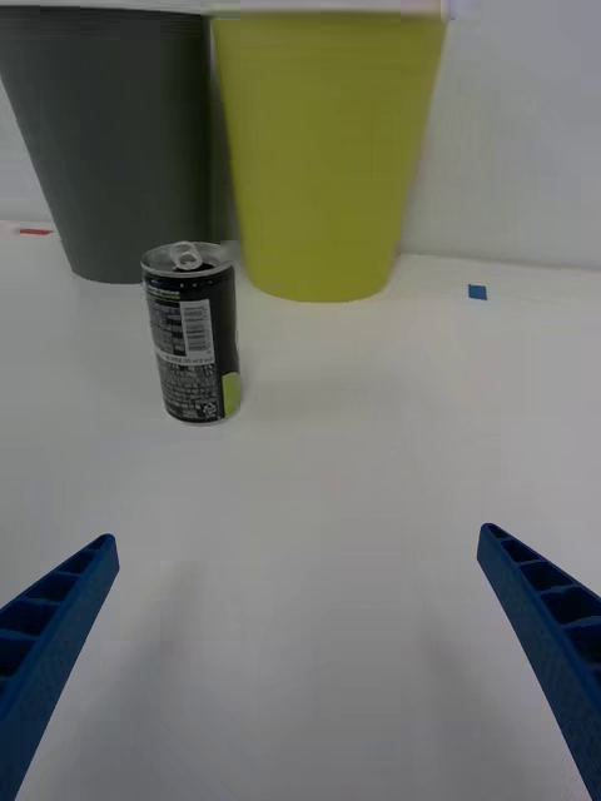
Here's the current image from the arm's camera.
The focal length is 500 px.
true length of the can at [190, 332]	11.1 cm
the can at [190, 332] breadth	4.9 cm
